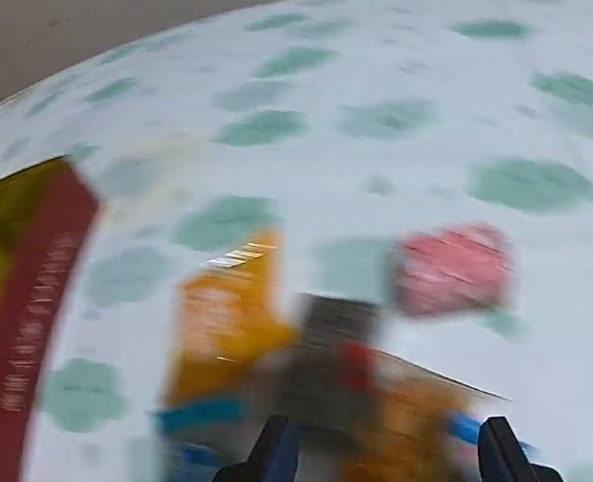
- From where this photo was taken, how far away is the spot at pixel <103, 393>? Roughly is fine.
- Approximately 22 cm
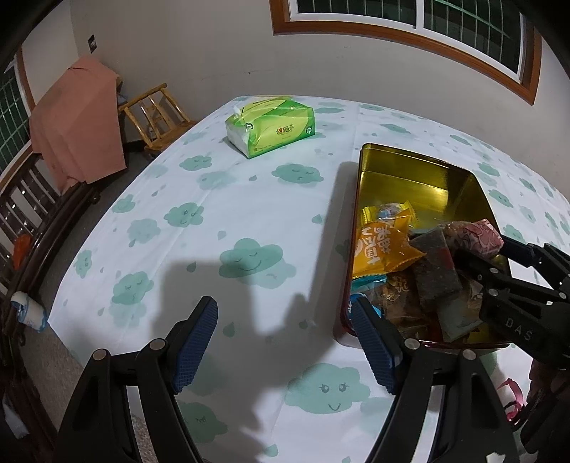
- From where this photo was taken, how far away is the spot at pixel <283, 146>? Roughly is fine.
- Approximately 34 cm
